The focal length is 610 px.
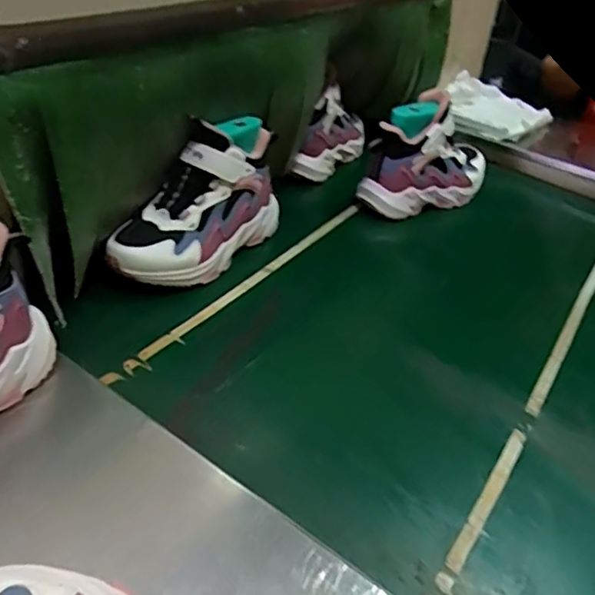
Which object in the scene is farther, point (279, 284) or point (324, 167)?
point (324, 167)

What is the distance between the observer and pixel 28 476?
44.8 cm

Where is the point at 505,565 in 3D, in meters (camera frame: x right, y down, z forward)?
(0.146, 0.188, 0.427)

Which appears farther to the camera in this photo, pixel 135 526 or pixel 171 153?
pixel 171 153

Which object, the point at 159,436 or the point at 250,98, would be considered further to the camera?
the point at 250,98

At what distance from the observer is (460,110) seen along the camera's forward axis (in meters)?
1.075

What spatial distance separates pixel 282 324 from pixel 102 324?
19.0cm

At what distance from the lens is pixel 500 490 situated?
0.479m

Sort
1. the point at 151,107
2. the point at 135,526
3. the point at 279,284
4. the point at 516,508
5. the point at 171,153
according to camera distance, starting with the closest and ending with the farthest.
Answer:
the point at 135,526 < the point at 516,508 < the point at 151,107 < the point at 171,153 < the point at 279,284

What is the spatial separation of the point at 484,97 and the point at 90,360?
0.859 metres

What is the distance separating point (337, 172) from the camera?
3.046 ft

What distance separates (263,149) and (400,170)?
19.6cm

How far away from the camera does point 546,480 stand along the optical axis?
0.495 meters

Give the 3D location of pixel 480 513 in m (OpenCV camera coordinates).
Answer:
(0.138, 0.163, 0.458)

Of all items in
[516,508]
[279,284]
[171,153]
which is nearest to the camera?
[516,508]

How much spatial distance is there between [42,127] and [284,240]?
1.309ft

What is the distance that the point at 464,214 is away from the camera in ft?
2.868

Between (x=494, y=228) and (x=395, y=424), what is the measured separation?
351 millimetres

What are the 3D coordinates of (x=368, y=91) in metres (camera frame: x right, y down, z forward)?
(0.108, -0.312, 0.920)

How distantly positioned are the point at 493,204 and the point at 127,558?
0.723 metres

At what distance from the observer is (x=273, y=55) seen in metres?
0.657

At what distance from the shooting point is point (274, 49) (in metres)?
0.655

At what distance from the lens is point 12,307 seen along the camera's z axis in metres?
0.442
